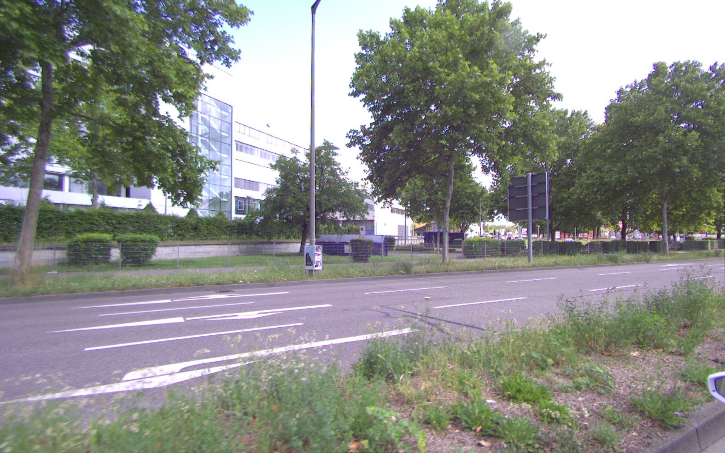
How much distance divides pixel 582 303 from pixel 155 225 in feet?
84.0

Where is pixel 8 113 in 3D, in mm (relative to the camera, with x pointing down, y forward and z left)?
(-3440, 11469, 11006)

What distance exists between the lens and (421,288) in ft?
35.0

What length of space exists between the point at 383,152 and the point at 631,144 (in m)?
25.4

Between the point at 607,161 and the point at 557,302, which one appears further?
the point at 607,161

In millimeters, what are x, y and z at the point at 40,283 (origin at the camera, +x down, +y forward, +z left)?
(1492, 10588, 9258)

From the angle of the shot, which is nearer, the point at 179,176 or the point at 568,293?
the point at 568,293

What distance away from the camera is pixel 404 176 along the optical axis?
19650 millimetres

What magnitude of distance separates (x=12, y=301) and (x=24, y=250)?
11.5 m

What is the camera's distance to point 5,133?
12.0 metres

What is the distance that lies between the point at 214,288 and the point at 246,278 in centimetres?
106

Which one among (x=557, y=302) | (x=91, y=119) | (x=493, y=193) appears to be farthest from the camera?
(x=493, y=193)

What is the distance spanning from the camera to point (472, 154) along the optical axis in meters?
21.5

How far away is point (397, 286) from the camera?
11480 millimetres

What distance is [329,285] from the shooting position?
12.0 metres

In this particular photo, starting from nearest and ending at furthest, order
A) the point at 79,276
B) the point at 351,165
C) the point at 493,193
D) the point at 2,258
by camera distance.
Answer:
1. the point at 79,276
2. the point at 2,258
3. the point at 351,165
4. the point at 493,193

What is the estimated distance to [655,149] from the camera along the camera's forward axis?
27.0 meters

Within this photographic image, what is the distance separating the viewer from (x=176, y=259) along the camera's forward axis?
20640 mm

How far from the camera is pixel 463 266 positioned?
17.0 meters

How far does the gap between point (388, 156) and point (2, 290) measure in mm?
14791

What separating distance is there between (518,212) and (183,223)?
76.3 ft

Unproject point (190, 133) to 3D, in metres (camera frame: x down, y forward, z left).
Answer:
(-3.18, 12.84, 6.02)

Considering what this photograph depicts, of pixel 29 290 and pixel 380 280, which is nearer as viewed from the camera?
pixel 29 290
